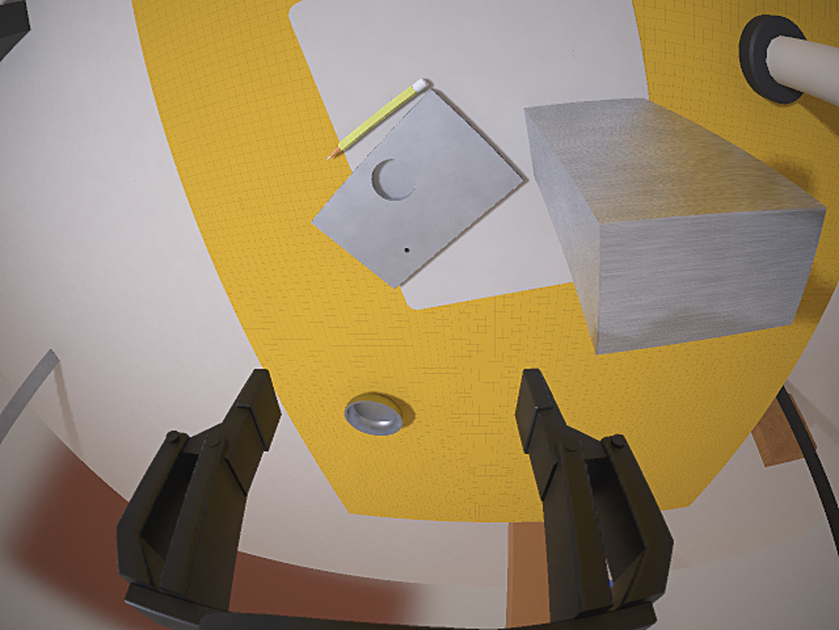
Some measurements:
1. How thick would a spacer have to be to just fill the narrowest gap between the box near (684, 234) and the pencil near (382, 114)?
Around 8.6 centimeters.
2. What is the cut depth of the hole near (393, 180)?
Around 0.9 centimeters.
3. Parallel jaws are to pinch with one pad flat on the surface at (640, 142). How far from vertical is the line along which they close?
Around 90°.
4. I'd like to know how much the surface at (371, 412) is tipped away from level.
Around 1°.
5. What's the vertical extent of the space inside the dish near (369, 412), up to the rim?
Around 2.0 centimeters.
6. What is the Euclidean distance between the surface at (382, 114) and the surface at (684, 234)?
Around 28.2 centimeters.
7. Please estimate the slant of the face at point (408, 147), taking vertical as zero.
Around 90°.
